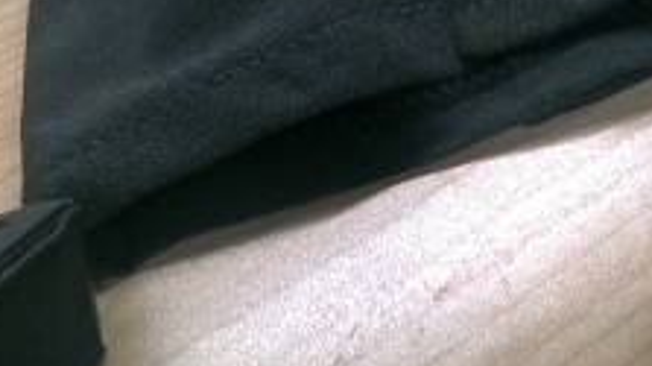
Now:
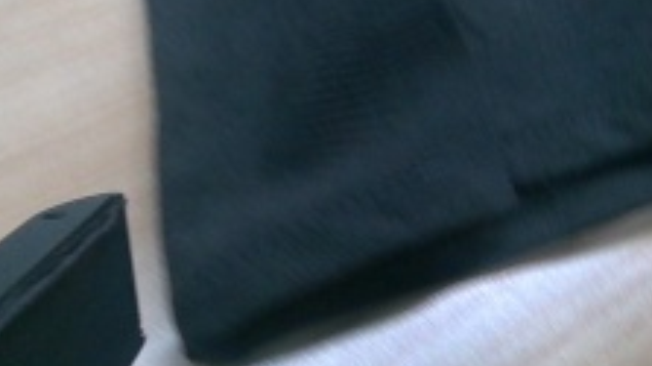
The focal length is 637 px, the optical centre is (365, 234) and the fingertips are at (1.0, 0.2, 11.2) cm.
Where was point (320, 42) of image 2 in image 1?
out of view
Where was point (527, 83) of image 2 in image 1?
out of view
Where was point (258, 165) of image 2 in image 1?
[142, 40]
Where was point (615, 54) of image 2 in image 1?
out of view
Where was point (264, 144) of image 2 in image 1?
[151, 16]
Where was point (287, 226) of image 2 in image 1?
[159, 102]
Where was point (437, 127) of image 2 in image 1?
out of view
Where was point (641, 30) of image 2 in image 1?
out of view
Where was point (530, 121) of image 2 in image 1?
out of view
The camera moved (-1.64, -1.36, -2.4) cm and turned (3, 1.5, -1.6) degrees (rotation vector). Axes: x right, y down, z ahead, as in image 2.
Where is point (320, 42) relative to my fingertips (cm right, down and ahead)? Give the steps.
Match in image 1: out of view, so can't triangulate
Depth by eye ≈ 13.7 cm
Right of the camera = (x − centre x) × depth / focal length = (320 − 365) × 13.7 / 637 = -1.0 cm
Down from the camera = (y − centre y) × depth / focal length = (42 − 234) × 13.7 / 637 = -4.1 cm
From the fingertips = (right, down, depth) − fingertips = (-1.0, -4.1, 13.7) − (1.0, 0.2, 11.2) = (-2.0, -4.3, 2.5) cm
Between the fingers? no
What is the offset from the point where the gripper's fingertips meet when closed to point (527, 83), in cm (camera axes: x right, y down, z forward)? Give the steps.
Match in image 1: out of view, so can't triangulate
Depth by eye ≈ 14.2 cm
Right of the camera = (x − centre x) × depth / focal length = (527 − 365) × 14.2 / 637 = 3.6 cm
Down from the camera = (y − centre y) × depth / focal length = (83 − 234) × 14.2 / 637 = -3.4 cm
From the fingertips = (right, down, depth) − fingertips = (3.6, -3.4, 14.2) − (1.0, 0.2, 11.2) = (2.6, -3.6, 3.0) cm
Between the fingers? no
